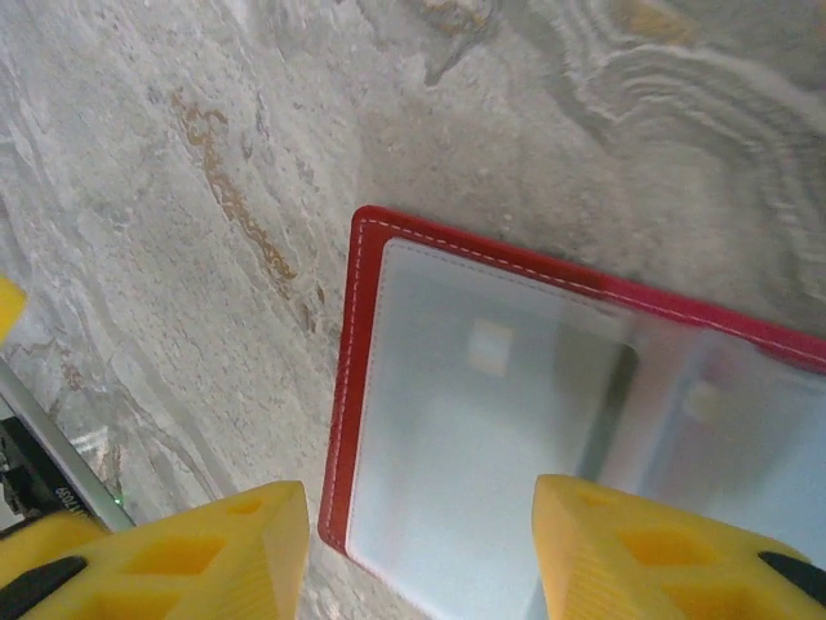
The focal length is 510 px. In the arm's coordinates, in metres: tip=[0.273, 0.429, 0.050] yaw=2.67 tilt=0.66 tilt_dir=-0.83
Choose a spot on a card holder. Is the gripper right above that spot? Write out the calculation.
Card holder: at (500, 364)
Spot straight below the gripper: (494, 439)
Gap right in the picture ≈ 0.002 m
Gap up in the picture ≈ 0.019 m
Picture right, in the arm's axes = (cos(yaw), sin(yaw)) = (cos(2.67), sin(2.67)) = (-0.891, 0.454)
Picture up, in the arm's axes = (-sin(yaw), cos(yaw)) = (-0.454, -0.891)
Move = gap right × picture right + gap up × picture up = 0.002 × (-0.891, 0.454) + 0.019 × (-0.454, -0.891) = (-0.010, -0.016) m
New position = tip + move = (0.273, 0.429) + (-0.010, -0.016) = (0.263, 0.413) m
Distance to move = √((-0.010)² + (-0.016)²) = 0.019 m
Lined up (within 0.02 m)? 0.019 < 0.02, so yes
